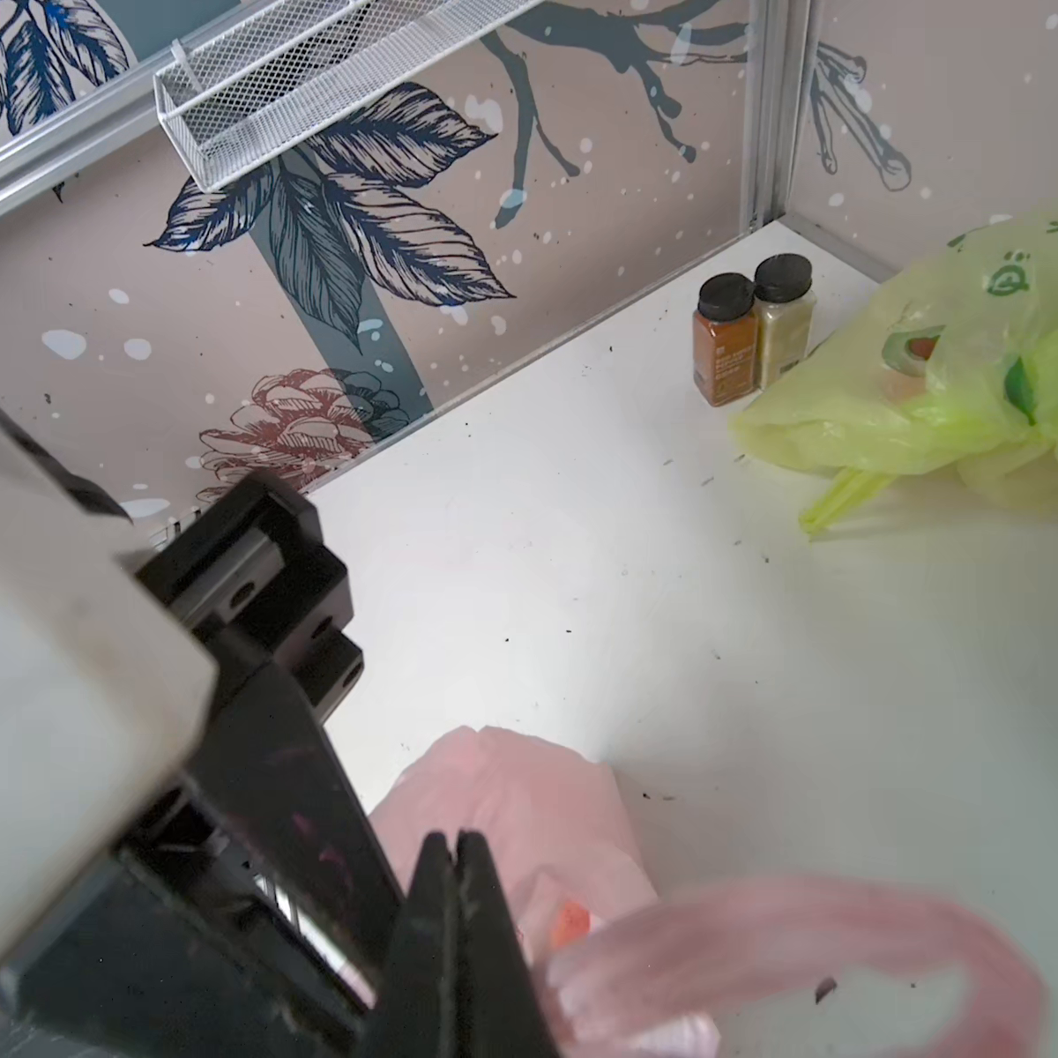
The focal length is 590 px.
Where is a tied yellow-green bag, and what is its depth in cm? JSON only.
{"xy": [1024, 365], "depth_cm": 30.0}
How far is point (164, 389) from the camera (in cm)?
62.8
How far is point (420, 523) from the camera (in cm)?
61.5
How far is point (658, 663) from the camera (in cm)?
46.4
